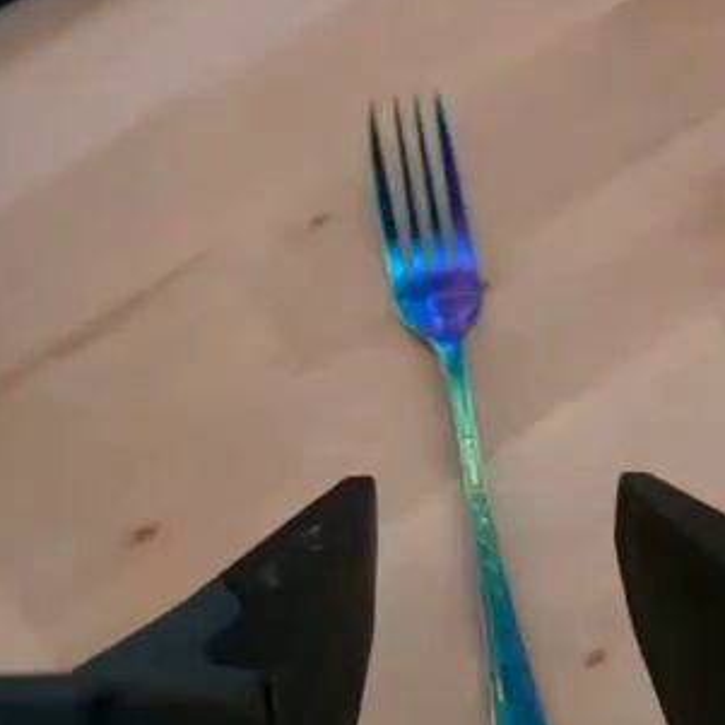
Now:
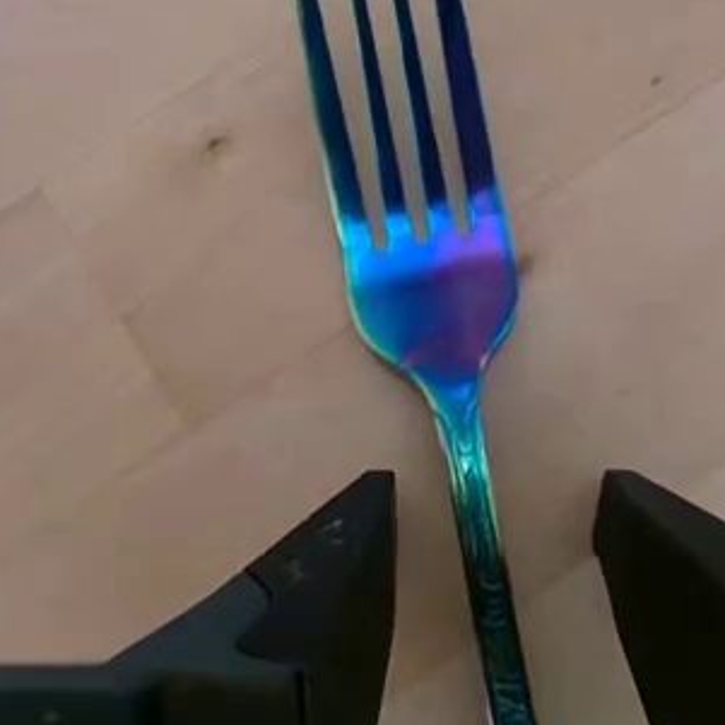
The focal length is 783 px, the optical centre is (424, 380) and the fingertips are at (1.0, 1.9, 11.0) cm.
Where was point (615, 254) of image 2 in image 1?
[537, 281]
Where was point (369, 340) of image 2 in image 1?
[403, 319]
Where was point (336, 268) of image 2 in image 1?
[385, 285]
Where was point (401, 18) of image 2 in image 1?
[424, 157]
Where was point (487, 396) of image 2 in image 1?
[467, 352]
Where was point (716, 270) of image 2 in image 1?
[589, 290]
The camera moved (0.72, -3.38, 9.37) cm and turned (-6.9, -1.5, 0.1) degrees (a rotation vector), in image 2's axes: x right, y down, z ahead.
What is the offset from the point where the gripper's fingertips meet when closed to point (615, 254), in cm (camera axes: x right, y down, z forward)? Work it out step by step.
Match in image 1: (537, 281)
Lens distortion: small
With the camera's turn undone = (537, 281) rotated by (6.9, 1.5, -0.1) degrees = (561, 182)
Disparity in y = 182 - 254 = -72 px
Pixels from centre = 182 - 380 = -198 px
Depth = (focal length * move down - pixels from centre * move ahead) / disparity = (783 * (-3.38) - (-198) * 9.37) / (-72) = (-2646.54 - (-1855.26)) / (-72) = -791.28 / (-72) = 11.0 cm
Right of the camera = (x - centre x) * depth / focal length = (615 - 424) * 11.0 / 783 = 2.7 cm
Down from the camera = (y - centre y) * depth / focal length = (254 - 380) * 11.0 / 783 = -1.8 cm
From the fingertips = (right, down, depth) - fingertips = (2.7, -1.8, 11.0) - (1.0, 1.9, 11.0) = (1.7, -3.7, 0.0) cm
Would closing now pinch that exact spot? no
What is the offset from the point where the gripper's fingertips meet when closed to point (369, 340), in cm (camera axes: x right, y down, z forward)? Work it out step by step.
Match in image 1: (403, 319)
Lens distortion: small
With the camera's turn undone = (403, 319) rotated by (6.9, 1.5, -0.1) degrees = (423, 223)
Disparity in y = 223 - 340 = -117 px
Pixels from centre = 223 - 380 = -157 px
Depth = (focal length * move down - pixels from centre * move ahead) / disparity = (783 * (-3.38) - (-157) * 9.37) / (-117) = (-2646.54 - (-1471.09)) / (-117) = -1175.45 / (-117) = 10.0 cm
Right of the camera = (x - centre x) * depth / focal length = (369 - 424) * 10.0 / 783 = -0.7 cm
Down from the camera = (y - centre y) * depth / focal length = (340 - 380) * 10.0 / 783 = -0.5 cm
From the fingertips = (right, down, depth) - fingertips = (-0.7, -0.5, 10.0) - (1.0, 1.9, 11.0) = (-1.7, -2.4, -1.0) cm
Would closing now pinch that exact spot? no
